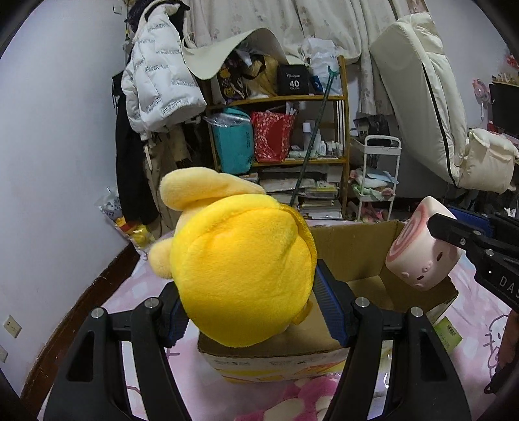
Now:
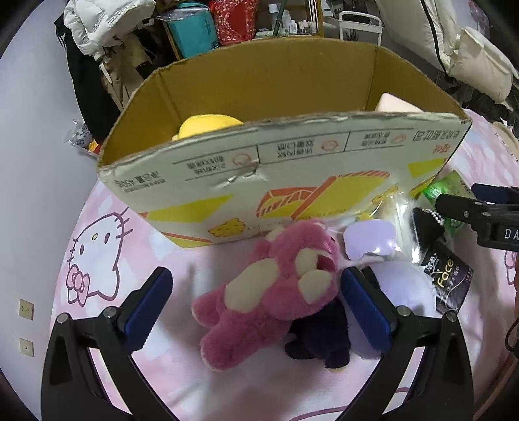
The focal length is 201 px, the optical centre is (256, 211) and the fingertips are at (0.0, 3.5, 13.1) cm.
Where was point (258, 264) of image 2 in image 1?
[289, 401]
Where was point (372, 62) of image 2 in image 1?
[392, 238]
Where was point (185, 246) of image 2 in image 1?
[232, 382]
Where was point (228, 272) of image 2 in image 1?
[266, 403]
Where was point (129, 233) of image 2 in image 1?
[176, 355]
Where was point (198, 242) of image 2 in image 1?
[244, 381]
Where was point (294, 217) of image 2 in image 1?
[317, 373]
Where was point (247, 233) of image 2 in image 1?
[282, 379]
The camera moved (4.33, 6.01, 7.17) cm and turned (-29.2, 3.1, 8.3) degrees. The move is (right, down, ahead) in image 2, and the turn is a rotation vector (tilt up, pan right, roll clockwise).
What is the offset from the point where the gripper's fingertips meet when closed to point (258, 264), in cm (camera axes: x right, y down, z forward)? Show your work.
In image 1: (289, 401)
Lens distortion: too large to triangulate
Estimated depth: about 12.9 cm
Right of the camera = (x - centre x) * depth / focal length = (258 - 256) * 12.9 / 201 = 0.1 cm
Down from the camera = (y - centre y) * depth / focal length = (264 - 211) * 12.9 / 201 = 3.4 cm
From the fingertips = (right, down, depth) - fingertips = (0.1, 3.4, 12.9) - (0.0, 3.5, 13.1) = (0.1, -0.1, -0.2) cm
Between the fingers? yes
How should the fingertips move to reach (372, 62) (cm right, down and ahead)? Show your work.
In image 1: (392, 238)
Lens distortion: too large to triangulate
Estimated depth: about 15.2 cm
Right of the camera: about 13.2 cm
Down from the camera: about -17.0 cm
From the fingertips = (right, down, depth) - fingertips = (13.2, -17.0, 15.2) - (0.0, 3.5, 13.1) = (13.2, -20.5, 2.1) cm
Between the fingers? no
